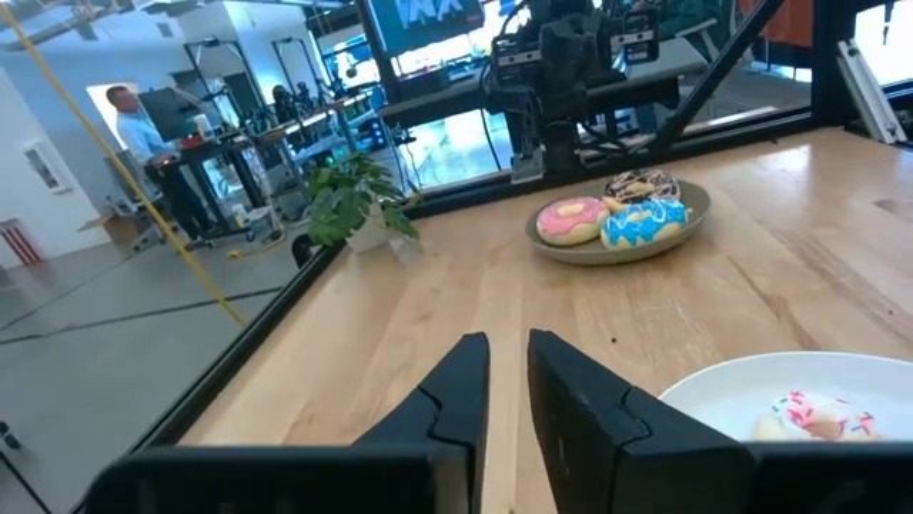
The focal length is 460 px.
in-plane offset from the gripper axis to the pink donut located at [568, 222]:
Right by 104 mm and down by 74 mm
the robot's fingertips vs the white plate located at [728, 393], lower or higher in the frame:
Higher
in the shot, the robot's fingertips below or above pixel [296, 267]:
Below
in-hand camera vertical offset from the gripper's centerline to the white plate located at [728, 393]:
Down by 106 mm
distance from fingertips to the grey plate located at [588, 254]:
350 mm
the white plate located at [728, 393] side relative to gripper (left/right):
Right
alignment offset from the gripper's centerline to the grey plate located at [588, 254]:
Right by 111 mm and down by 89 mm
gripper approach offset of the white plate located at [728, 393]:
126 mm
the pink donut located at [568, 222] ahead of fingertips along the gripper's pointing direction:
383 mm
